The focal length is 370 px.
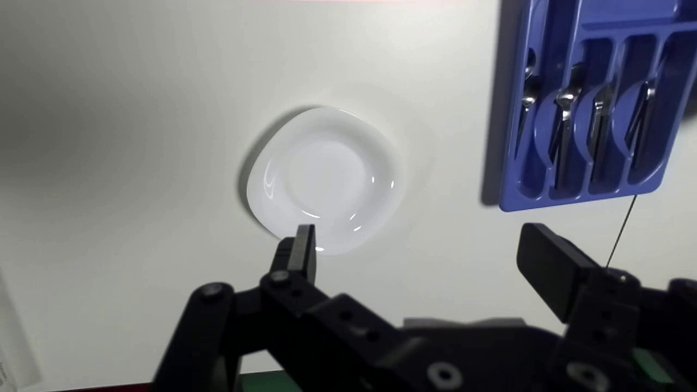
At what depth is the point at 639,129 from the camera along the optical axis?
60.6 cm

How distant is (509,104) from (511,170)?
100 millimetres

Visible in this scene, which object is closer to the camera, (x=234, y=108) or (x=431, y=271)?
(x=234, y=108)

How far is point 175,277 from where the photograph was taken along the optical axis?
0.590m

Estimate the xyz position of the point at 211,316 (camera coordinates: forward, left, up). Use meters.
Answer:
(0.097, 0.034, -0.032)

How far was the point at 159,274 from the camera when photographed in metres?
0.582

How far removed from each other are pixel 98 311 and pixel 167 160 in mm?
286

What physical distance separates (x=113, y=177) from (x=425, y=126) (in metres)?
0.446

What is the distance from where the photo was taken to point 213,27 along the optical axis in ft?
1.497

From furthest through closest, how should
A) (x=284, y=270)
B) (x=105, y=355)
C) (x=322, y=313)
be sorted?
(x=105, y=355), (x=284, y=270), (x=322, y=313)

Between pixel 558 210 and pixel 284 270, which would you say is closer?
pixel 284 270

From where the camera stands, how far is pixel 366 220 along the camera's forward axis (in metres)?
0.590

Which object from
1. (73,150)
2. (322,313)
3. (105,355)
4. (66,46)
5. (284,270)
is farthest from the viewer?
(105,355)

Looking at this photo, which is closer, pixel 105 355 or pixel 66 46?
pixel 66 46

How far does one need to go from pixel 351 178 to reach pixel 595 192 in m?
0.401

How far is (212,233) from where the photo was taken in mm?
569

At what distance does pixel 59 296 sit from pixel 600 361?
2.306ft

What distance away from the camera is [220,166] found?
529 mm

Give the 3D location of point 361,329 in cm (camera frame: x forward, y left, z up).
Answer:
(8.6, -0.4, -3.1)

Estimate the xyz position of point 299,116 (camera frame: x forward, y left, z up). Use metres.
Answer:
(0.498, 0.058, 0.105)

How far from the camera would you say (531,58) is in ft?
1.743

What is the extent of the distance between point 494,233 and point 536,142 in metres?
0.173

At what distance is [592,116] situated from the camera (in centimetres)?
59.1
